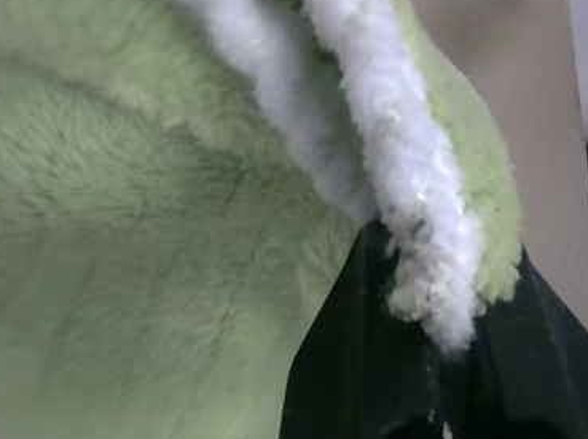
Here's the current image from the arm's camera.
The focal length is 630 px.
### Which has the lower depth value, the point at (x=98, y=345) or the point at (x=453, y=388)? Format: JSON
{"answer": "point at (x=453, y=388)"}

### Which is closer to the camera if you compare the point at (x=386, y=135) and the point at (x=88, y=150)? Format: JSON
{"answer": "point at (x=386, y=135)"}

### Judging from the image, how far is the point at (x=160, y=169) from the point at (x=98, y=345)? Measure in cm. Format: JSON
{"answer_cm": 3}

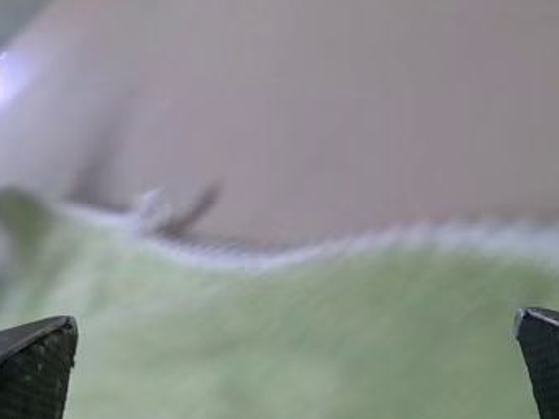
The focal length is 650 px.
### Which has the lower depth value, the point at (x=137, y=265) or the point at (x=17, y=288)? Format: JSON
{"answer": "point at (x=137, y=265)"}

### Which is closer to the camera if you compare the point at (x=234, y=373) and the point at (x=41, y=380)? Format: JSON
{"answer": "point at (x=41, y=380)"}

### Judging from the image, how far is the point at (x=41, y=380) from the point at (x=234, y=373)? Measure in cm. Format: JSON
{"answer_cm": 15}

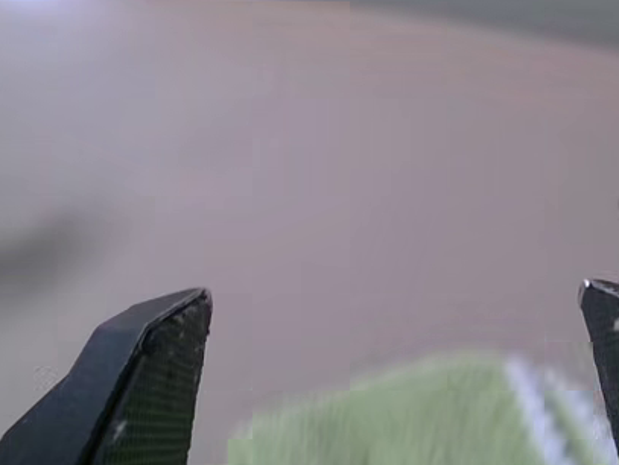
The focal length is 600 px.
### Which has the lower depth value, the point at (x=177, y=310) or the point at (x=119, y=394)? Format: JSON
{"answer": "point at (x=119, y=394)"}

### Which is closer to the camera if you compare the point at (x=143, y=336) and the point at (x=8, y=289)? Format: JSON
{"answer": "point at (x=143, y=336)"}

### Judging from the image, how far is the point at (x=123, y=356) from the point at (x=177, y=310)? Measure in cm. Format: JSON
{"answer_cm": 2}

